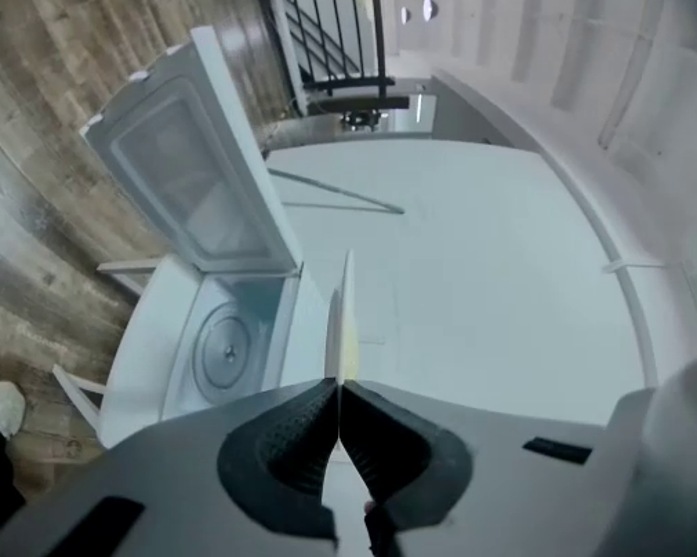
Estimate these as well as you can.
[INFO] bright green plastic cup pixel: bright green plastic cup not visible
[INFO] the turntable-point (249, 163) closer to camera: point (249, 163)
